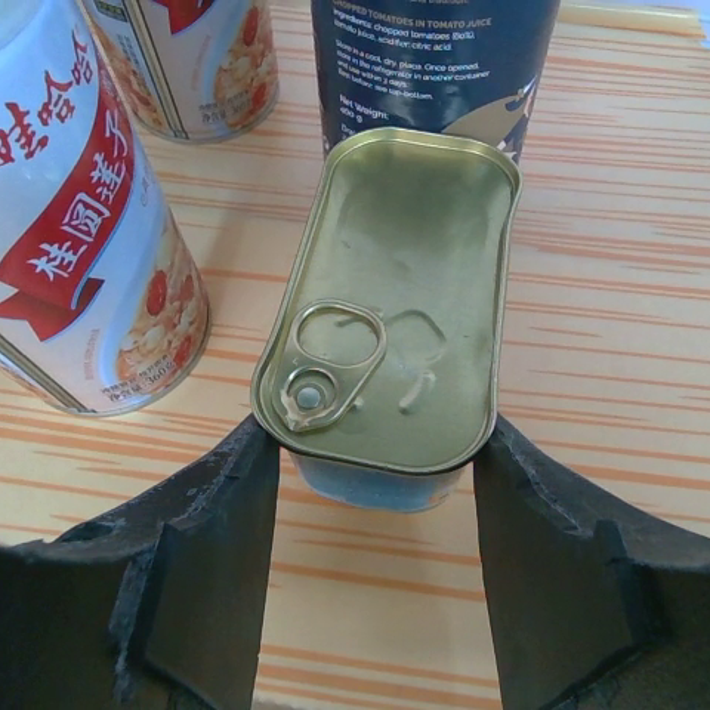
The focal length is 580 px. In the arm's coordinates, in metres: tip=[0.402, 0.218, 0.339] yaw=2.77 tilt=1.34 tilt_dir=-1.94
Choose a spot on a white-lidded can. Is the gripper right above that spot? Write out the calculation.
White-lidded can: at (48, 252)
Where the gripper would land: (378, 420)
Error right in the picture ≈ -0.068 m
Error up in the picture ≈ 0.022 m
Picture right, in the arm's axes = (cos(yaw), sin(yaw)) = (cos(2.77), sin(2.77)) = (-0.932, 0.363)
Picture up, in the arm's axes = (-sin(yaw), cos(yaw)) = (-0.363, -0.932)
Move = error right × picture right + error up × picture up = -0.068 × (-0.932, 0.363) + 0.022 × (-0.363, -0.932) = (0.055, -0.045) m
Goal = tip + move = (0.402, 0.218) + (0.055, -0.045) = (0.457, 0.173) m
Distance to move = √(0.055² + (-0.045)²) = 0.071 m
Lined up (within 0.02 m)? 0.071 ≥ 0.02, so no
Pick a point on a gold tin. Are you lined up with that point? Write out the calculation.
Gold tin: at (373, 385)
Where the gripper would land: (378, 420)
Error right in the picture ≈ -0.001 m
Error up in the picture ≈ 0.002 m
Picture right, in the arm's axes = (cos(yaw), sin(yaw)) = (cos(2.77), sin(2.77)) = (-0.932, 0.363)
Picture up, in the arm's axes = (-sin(yaw), cos(yaw)) = (-0.363, -0.932)
Move = error right × picture right + error up × picture up = -0.001 × (-0.932, 0.363) + 0.002 × (-0.363, -0.932) = (0.000, -0.002) m
Goal = tip + move = (0.402, 0.218) + (0.000, -0.002) = (0.402, 0.216) m
Distance to move = √(0.000² + (-0.002)²) = 0.002 m
Lined up (within 0.02 m)? 0.002 < 0.02, so yes
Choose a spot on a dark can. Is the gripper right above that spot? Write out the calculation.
Dark can: at (451, 67)
Where the gripper would land: (378, 420)
Error right in the picture ≈ 0.020 m
Error up in the picture ≈ 0.084 m
Picture right, in the arm's axes = (cos(yaw), sin(yaw)) = (cos(2.77), sin(2.77)) = (-0.932, 0.363)
Picture up, in the arm's axes = (-sin(yaw), cos(yaw)) = (-0.363, -0.932)
Move = error right × picture right + error up × picture up = 0.020 × (-0.932, 0.363) + 0.084 × (-0.363, -0.932) = (-0.049, -0.071) m
Goal = tip + move = (0.402, 0.218) + (-0.049, -0.071) = (0.353, 0.147) m
Distance to move = √((-0.049)² + (-0.071)²) = 0.086 m
Lined up (within 0.02 m)? 0.086 ≥ 0.02, so no
